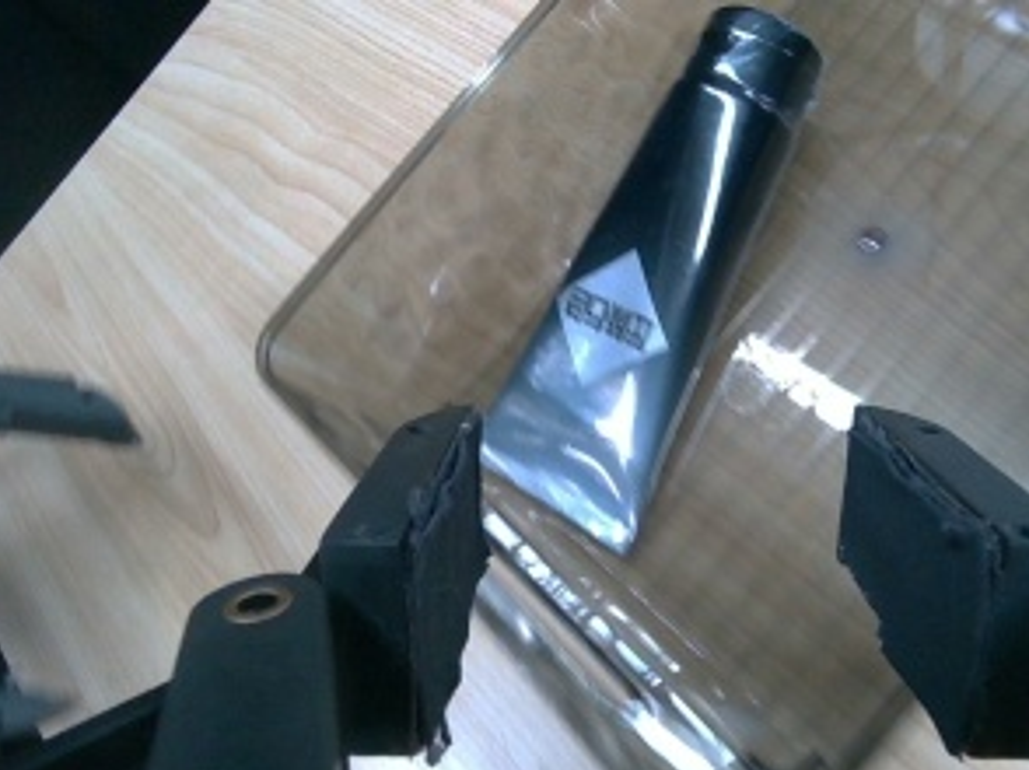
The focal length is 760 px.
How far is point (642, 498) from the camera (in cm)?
20.6
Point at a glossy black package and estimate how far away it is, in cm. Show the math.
Pixel: (586, 411)
Opposite edges: (587, 240), (726, 297)
Size in pixels = sqrt((726 - 587)^2 + (297 - 240)^2) = 150 px
True size: about 4.1 cm
Distance from the camera = focal length * true size / size in pixels = 760 * 4.1 / 150 = 20.8 cm
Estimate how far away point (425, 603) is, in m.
0.07
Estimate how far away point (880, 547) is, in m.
0.09
